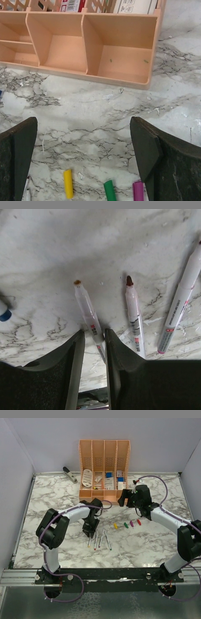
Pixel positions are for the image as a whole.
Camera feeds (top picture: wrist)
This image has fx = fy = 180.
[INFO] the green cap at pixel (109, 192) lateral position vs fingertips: right 1.3 inches
